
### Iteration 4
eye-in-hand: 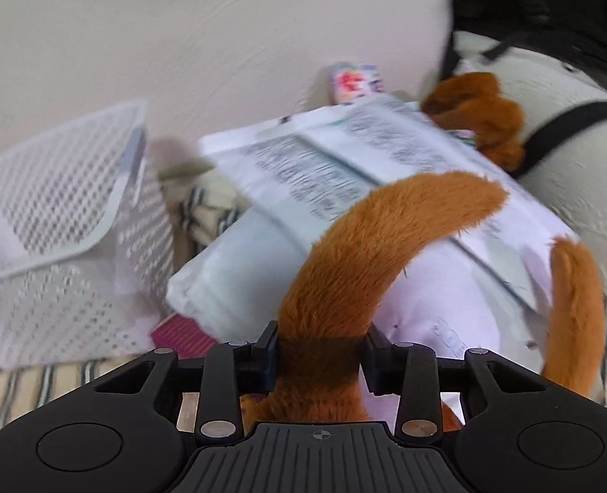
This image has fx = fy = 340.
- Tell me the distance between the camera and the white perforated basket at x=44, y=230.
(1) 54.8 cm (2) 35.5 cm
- 2
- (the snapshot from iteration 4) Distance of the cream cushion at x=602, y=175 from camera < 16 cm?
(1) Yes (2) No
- 2
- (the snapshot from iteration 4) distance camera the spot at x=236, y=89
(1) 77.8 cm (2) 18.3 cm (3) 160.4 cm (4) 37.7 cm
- 4

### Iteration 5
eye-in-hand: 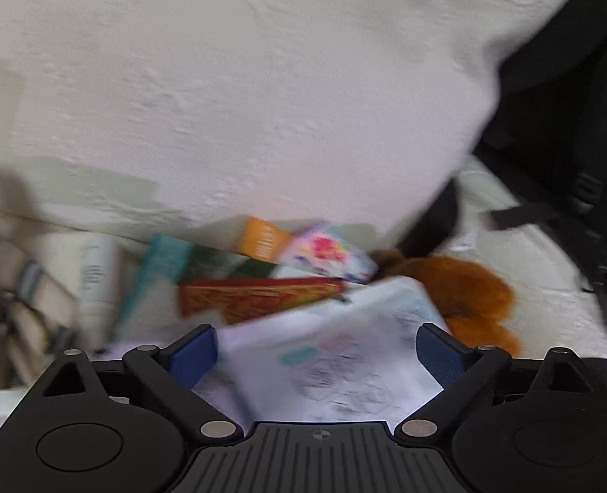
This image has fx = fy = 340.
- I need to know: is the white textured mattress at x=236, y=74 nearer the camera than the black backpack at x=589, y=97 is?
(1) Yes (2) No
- 1

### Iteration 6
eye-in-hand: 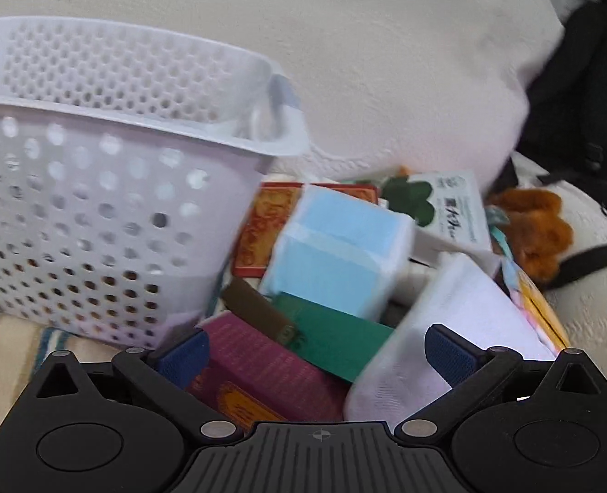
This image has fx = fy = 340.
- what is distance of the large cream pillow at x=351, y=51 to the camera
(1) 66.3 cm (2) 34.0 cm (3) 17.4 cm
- 2

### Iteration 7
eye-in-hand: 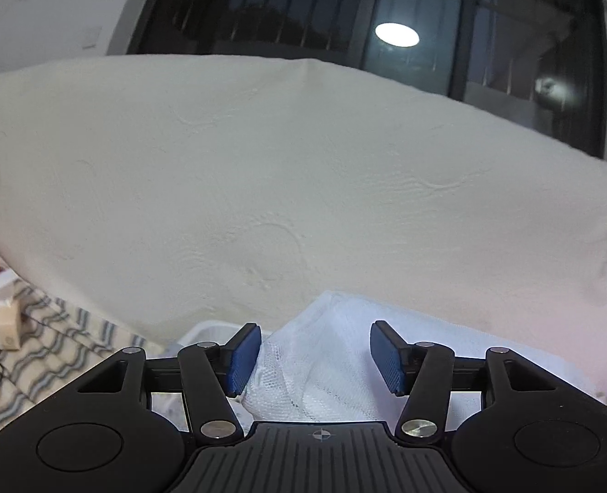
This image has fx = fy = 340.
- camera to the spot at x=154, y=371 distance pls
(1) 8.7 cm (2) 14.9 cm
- 1
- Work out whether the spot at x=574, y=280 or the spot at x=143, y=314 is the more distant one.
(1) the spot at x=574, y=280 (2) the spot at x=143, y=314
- 2
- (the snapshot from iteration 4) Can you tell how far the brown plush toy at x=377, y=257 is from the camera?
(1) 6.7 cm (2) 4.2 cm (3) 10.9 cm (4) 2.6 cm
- 3
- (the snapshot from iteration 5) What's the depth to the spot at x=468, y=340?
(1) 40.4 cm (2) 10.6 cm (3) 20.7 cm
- 3
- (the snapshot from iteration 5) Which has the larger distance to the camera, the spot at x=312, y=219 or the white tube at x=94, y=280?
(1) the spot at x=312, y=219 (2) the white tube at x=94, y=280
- 1
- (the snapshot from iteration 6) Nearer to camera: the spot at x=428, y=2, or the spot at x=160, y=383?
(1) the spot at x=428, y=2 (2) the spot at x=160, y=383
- 2
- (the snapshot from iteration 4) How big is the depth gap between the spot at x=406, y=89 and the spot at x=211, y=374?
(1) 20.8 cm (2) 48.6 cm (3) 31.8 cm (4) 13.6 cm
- 3
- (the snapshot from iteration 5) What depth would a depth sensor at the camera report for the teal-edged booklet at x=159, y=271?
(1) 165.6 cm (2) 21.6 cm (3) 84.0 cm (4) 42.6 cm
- 2
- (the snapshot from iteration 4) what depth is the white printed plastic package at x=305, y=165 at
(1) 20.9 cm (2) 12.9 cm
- 1
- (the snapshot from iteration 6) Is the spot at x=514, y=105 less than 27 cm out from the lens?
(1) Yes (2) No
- 2
